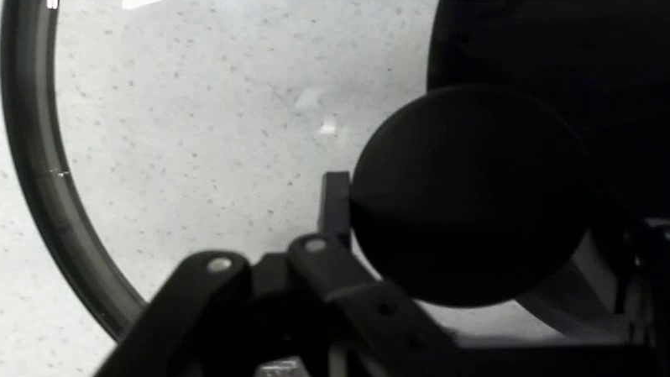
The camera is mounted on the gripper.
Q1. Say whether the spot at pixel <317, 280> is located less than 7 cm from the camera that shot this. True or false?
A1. false

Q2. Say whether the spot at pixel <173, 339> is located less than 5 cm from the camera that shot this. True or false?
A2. false

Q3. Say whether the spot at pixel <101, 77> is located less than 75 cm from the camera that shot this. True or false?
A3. true

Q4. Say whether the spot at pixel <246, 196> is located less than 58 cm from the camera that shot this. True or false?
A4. true

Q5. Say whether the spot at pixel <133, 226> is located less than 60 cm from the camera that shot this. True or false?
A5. true

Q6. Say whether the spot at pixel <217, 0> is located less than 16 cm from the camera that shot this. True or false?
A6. false

